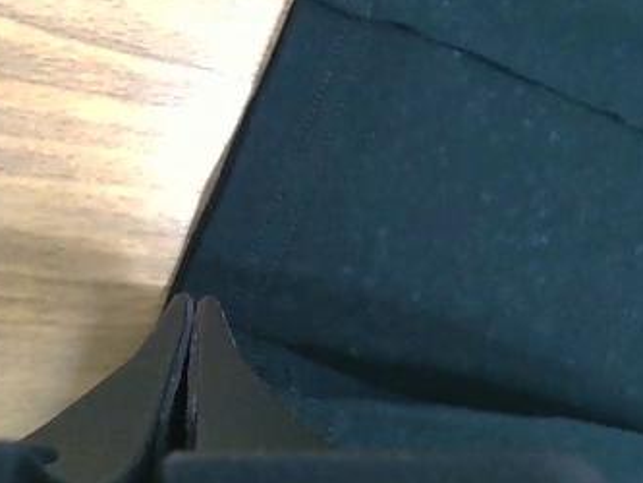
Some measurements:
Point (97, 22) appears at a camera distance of 0.164 meters.
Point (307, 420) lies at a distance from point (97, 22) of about 0.111 meters.
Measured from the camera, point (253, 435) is 0.081 meters away.
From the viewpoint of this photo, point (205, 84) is 0.177 meters away.
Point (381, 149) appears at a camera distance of 0.194 meters.
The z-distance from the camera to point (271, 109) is 0.181 meters.
